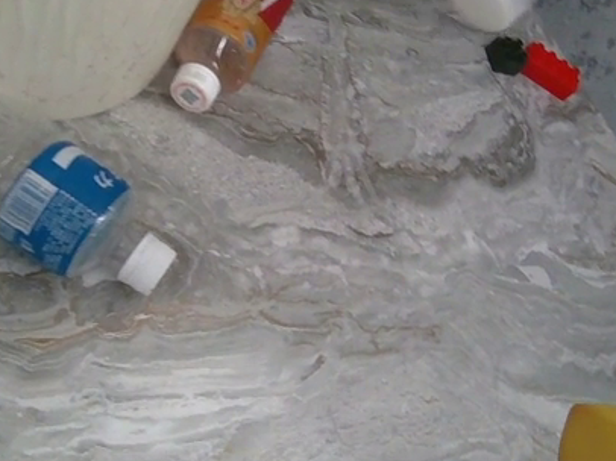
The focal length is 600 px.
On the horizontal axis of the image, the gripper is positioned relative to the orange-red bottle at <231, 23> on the right.
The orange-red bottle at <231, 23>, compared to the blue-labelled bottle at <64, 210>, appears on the right side in the image.
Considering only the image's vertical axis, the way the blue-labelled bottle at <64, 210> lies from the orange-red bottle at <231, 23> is down.
